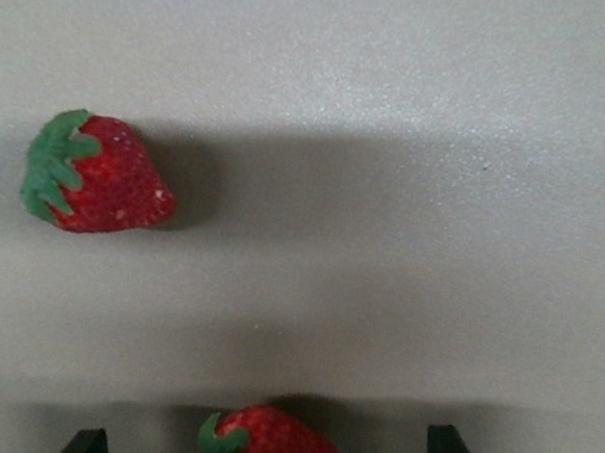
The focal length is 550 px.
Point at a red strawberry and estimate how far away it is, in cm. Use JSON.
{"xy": [91, 180], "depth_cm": 12.9}
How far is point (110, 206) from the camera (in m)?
0.132
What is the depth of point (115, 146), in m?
0.131
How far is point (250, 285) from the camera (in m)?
0.155
